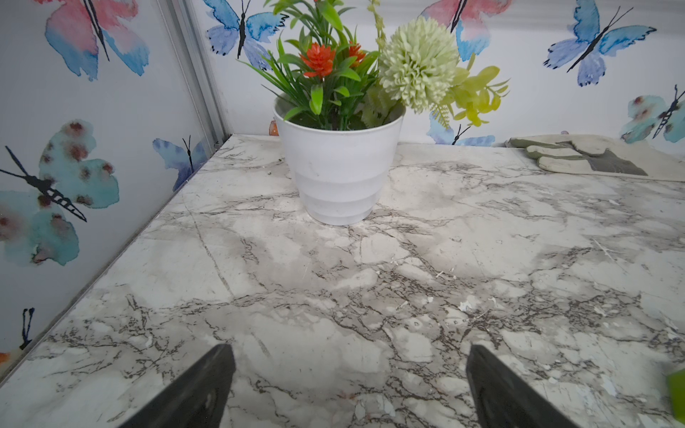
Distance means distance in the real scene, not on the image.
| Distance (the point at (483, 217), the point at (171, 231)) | 364 mm |
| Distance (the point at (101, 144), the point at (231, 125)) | 218 mm |
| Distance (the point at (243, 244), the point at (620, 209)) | 471 mm |
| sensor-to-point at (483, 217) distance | 295 mm |
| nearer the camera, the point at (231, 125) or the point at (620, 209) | the point at (620, 209) |
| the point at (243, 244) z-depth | 258 mm |
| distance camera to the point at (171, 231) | 268 mm |
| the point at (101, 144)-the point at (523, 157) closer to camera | the point at (101, 144) |
